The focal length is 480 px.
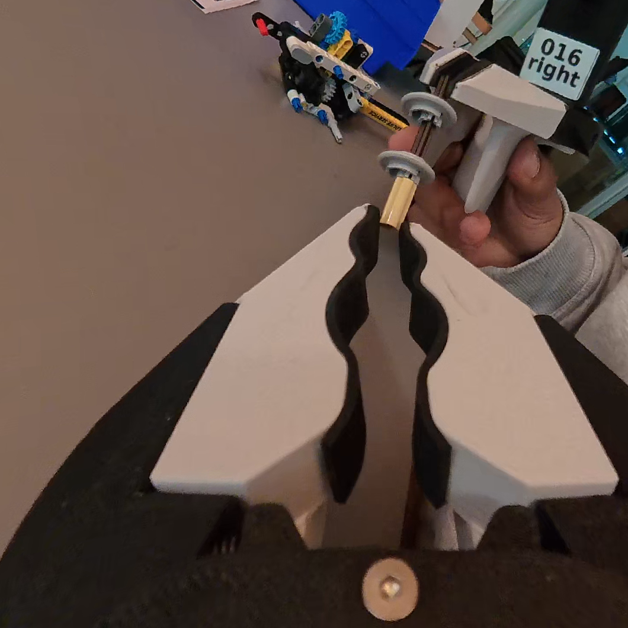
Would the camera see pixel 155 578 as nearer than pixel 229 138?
Yes

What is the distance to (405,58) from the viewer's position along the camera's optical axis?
46.1 centimetres

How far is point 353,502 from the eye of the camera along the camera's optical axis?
18.0 centimetres

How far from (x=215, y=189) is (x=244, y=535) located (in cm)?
18.8

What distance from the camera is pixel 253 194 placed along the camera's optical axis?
0.797 ft

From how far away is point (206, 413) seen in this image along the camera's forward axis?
0.080 m

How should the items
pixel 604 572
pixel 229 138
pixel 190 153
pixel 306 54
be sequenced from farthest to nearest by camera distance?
pixel 306 54 > pixel 229 138 > pixel 190 153 > pixel 604 572

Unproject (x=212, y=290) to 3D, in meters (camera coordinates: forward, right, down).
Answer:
(0.193, -0.037, -0.010)

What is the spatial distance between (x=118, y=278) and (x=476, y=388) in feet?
0.438

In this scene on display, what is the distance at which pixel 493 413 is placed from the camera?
0.073m

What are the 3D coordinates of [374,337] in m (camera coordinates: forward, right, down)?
(0.241, 0.032, 0.011)

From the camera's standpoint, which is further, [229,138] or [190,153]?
[229,138]

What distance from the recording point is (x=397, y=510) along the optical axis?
0.189 meters

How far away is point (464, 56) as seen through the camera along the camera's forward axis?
0.511 feet

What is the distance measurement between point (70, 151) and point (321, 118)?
19.5 cm

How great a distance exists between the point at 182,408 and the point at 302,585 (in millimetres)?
35

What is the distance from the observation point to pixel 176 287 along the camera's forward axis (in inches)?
7.25

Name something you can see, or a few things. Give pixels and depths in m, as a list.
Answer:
- grey table (14, 187): 0.168 m
- tan bush (396, 207): 0.141 m
- partly built lego model (321, 76): 0.327 m
